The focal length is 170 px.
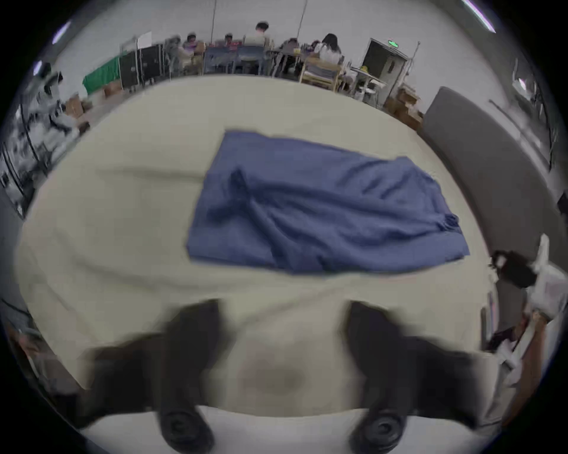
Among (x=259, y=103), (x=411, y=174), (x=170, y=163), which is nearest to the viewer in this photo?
(x=170, y=163)

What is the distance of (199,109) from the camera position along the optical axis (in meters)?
0.390

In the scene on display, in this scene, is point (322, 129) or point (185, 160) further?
point (322, 129)

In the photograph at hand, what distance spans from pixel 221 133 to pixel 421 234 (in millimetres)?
486

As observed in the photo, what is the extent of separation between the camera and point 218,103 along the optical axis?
16.54 inches

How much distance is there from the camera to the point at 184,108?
39.1cm

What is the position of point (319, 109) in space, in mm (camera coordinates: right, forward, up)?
(127, 500, 426)

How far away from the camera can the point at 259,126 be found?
0.363 metres

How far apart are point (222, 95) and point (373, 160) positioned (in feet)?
1.858

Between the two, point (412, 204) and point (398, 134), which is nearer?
point (412, 204)

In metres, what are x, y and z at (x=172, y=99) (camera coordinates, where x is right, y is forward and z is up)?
(-0.443, 0.440, 0.514)

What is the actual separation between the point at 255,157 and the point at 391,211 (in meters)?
0.273

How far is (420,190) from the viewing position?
0.345m

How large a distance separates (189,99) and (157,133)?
0.866 ft

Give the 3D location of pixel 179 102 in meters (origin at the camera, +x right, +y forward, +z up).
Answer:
(-0.378, 0.418, 0.456)

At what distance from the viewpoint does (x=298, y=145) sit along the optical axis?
331mm

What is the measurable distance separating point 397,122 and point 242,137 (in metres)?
0.941

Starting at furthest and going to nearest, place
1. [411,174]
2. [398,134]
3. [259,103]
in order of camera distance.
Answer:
[398,134] > [259,103] > [411,174]

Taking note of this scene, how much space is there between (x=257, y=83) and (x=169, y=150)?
2.066 feet

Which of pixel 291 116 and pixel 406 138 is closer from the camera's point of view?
pixel 291 116

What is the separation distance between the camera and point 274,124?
1.246ft

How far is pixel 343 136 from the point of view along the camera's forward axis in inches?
16.15

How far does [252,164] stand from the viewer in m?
0.280
